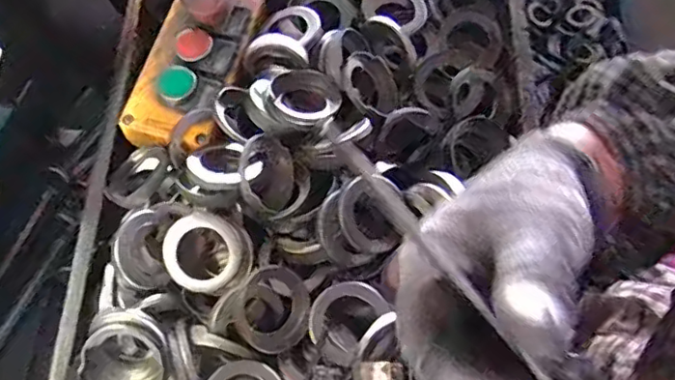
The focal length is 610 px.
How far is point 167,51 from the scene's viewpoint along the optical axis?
1.482ft

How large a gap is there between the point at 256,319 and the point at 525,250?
0.215 m

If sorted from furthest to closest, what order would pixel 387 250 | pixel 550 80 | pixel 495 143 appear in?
pixel 550 80 > pixel 495 143 > pixel 387 250

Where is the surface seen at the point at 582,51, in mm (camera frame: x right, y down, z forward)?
(429, -246, 1115)

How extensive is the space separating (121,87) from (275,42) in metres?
0.131

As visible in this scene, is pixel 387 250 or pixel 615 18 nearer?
pixel 387 250

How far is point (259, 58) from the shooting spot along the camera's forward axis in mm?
459

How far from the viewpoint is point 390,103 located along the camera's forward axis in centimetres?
48.6

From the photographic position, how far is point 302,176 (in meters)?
0.435

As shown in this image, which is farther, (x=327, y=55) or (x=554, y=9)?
(x=554, y=9)

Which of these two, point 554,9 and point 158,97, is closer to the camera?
point 158,97

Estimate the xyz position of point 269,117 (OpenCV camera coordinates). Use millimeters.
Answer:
(-50, -53, 438)

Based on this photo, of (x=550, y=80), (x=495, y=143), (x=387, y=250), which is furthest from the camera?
(x=550, y=80)

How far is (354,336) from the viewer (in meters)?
0.407

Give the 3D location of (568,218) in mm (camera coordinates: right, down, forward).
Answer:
(87, 10, 243)

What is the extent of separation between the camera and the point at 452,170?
0.445m

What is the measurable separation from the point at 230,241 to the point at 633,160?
0.786 feet

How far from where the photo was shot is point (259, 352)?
38.6 cm

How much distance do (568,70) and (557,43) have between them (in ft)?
0.172

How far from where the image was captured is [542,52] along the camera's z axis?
112.8 cm

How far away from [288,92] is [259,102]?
26mm

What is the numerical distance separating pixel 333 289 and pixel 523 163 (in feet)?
0.556

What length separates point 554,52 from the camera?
1117 millimetres
